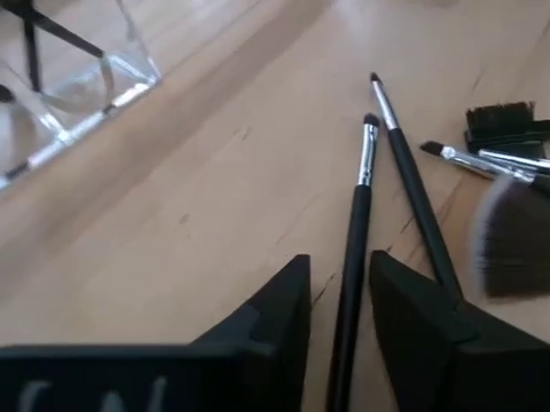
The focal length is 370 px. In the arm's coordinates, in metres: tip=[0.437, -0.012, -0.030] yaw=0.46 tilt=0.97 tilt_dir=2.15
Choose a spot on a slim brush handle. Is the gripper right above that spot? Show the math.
Slim brush handle: at (347, 309)
Where the gripper would land: (343, 273)
Gap right in the picture ≈ 0.000 m
Gap up in the picture ≈ -0.013 m
Picture right, in the arm's axes = (cos(yaw), sin(yaw)) = (cos(0.46), sin(0.46)) = (0.896, 0.444)
Picture up, in the arm's axes = (-sin(yaw), cos(yaw)) = (-0.444, 0.896)
Move = gap right × picture right + gap up × picture up = 0.000 × (0.896, 0.444) + (-0.013) × (-0.444, 0.896) = (0.006, -0.012) m
Goal = tip + move = (0.437, -0.012) + (0.006, -0.012) = (0.443, -0.024) m
Distance to move = √(0.006² + (-0.012)²) = 0.013 m
Lined up (within 0.02 m)? 0.013 < 0.02, so yes
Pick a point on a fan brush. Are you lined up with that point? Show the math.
Fan brush: at (524, 239)
Where the gripper would land: (343, 273)
Gap right in the picture ≈ 0.052 m
Gap up in the picture ≈ 0.006 m
Picture right, in the arm's axes = (cos(yaw), sin(yaw)) = (cos(0.46), sin(0.46)) = (0.896, 0.444)
Picture up, in the arm's axes = (-sin(yaw), cos(yaw)) = (-0.444, 0.896)
Move = gap right × picture right + gap up × picture up = 0.052 × (0.896, 0.444) + 0.006 × (-0.444, 0.896) = (0.044, 0.028) m
Goal = tip + move = (0.437, -0.012) + (0.044, 0.028) = (0.481, 0.016) m
Distance to move = √(0.044² + 0.028²) = 0.052 m
Lined up (within 0.02 m)? 0.052 ≥ 0.02, so no
